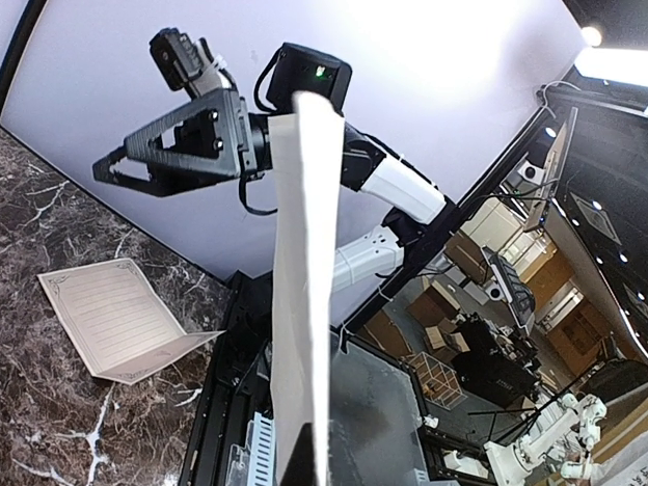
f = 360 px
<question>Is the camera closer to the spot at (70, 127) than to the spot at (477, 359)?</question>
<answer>yes</answer>
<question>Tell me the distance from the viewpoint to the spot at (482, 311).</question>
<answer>360.7 cm</answer>
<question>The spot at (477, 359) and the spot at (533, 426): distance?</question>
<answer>87.1 cm</answer>
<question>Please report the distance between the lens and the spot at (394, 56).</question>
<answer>58.5 cm</answer>
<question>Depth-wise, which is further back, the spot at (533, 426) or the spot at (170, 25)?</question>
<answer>the spot at (533, 426)</answer>
